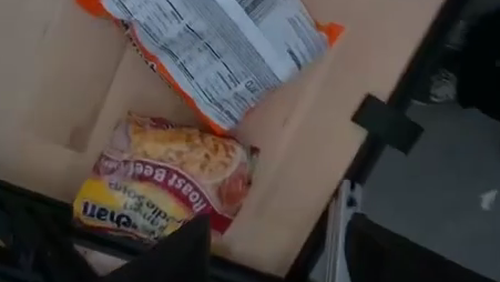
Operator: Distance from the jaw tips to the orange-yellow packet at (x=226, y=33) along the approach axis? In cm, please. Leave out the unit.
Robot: 13.2
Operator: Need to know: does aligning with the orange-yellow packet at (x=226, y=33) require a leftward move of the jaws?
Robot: yes
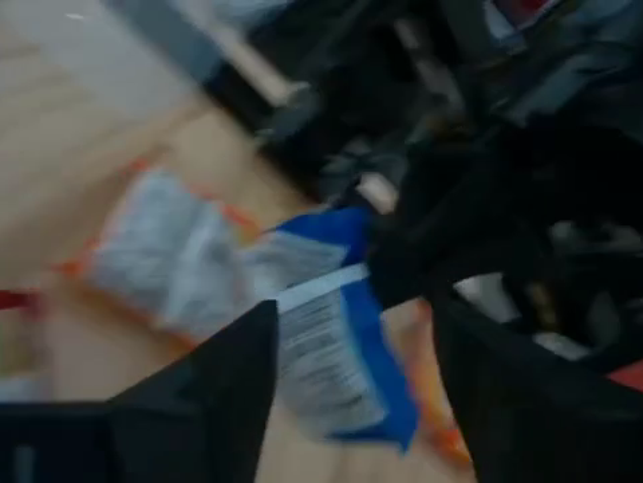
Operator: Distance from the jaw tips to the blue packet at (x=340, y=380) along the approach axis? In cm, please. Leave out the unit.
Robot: 4.2
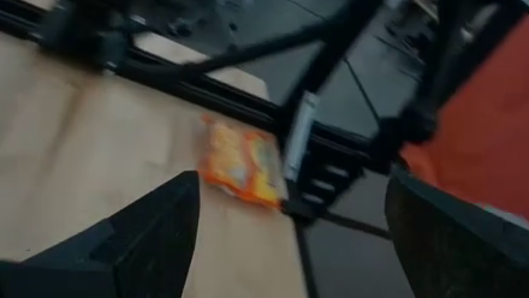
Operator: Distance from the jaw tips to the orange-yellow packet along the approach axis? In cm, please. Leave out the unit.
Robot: 40.3
